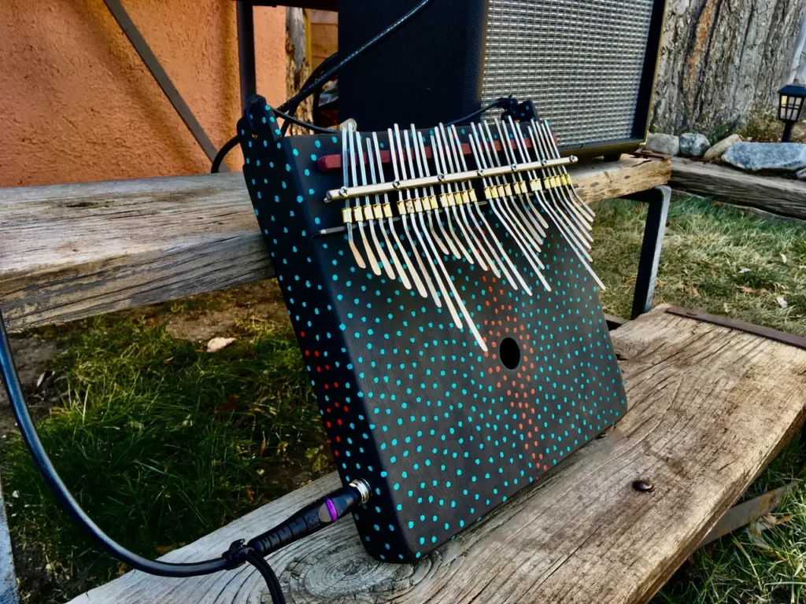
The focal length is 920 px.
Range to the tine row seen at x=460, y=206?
Approx. 562mm.
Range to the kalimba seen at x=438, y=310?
Approx. 563mm.
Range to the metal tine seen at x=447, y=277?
Approx. 541mm.
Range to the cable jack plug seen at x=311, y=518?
Approx. 512mm.
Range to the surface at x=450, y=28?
Approx. 639mm.
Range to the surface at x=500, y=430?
Approx. 576mm.
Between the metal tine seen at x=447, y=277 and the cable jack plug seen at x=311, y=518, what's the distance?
Approx. 159mm.
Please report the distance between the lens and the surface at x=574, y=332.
Approx. 656mm.
